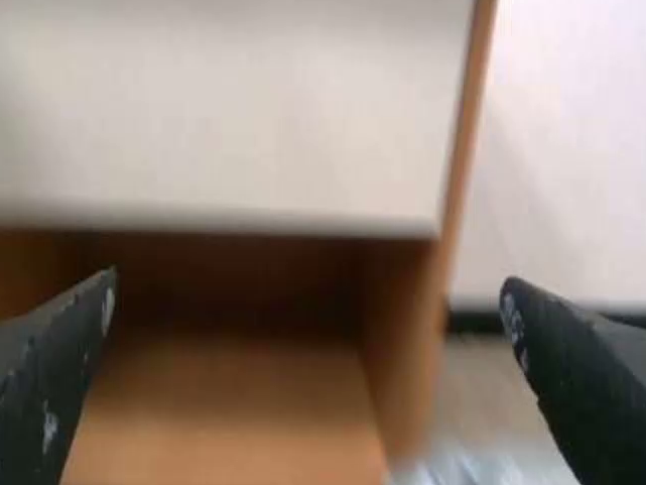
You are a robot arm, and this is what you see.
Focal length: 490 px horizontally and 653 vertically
[INFO] which farther the surface at [308, 6] vs the surface at [228, 472]: The surface at [228, 472]
[INFO] the surface at [175, 76] z-depth: 302 mm
[INFO] depth to the surface at [231, 131]: 318 mm
